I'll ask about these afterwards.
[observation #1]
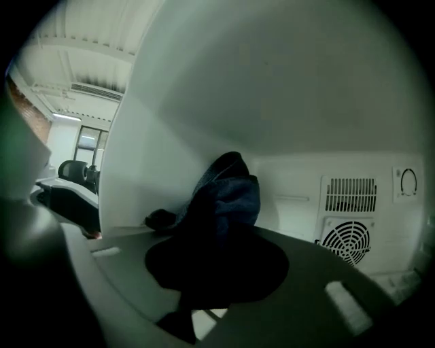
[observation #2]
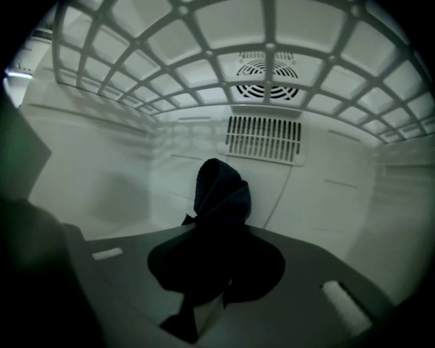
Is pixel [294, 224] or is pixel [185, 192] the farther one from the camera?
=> pixel [185, 192]
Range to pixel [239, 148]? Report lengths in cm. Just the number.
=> 12.1
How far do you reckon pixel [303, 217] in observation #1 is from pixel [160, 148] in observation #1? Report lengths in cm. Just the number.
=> 20.2
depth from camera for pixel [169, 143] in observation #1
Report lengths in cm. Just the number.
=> 8.0
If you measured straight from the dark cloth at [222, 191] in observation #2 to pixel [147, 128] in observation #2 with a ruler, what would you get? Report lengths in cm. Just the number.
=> 16.4
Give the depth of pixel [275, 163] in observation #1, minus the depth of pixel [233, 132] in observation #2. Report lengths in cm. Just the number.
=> 4.2
